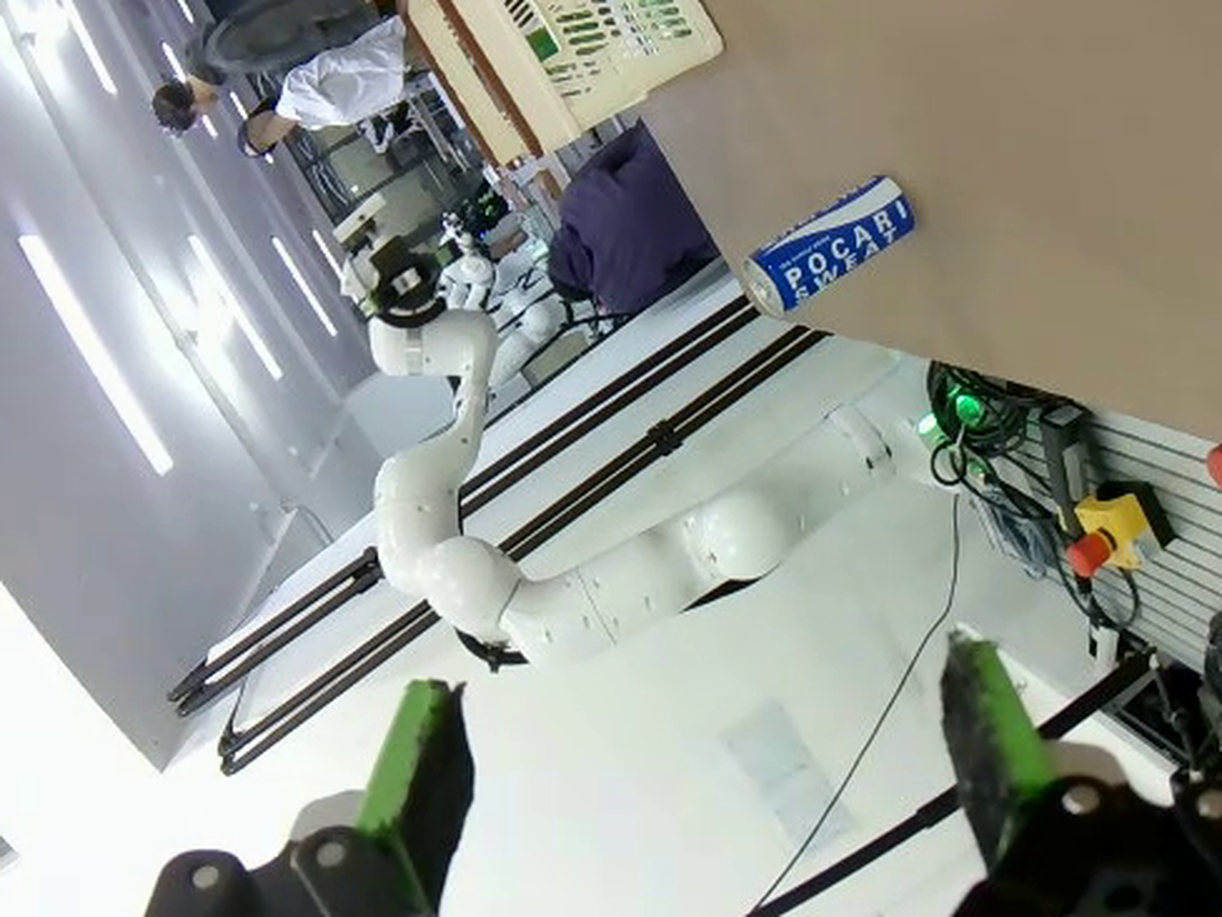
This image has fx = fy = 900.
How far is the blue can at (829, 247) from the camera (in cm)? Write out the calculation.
True size ≈ 5.1 cm
Edge pixels: (810, 218), (848, 275)
Apparent size = √((848 − 810)² + (275 − 218)²) = 69 px
Distance from the camera = focal length × true size / apparent size = 900 × 5.1 / 69 = 66.5 cm
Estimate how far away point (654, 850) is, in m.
1.37
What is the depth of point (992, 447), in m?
1.04
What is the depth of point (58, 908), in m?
1.53
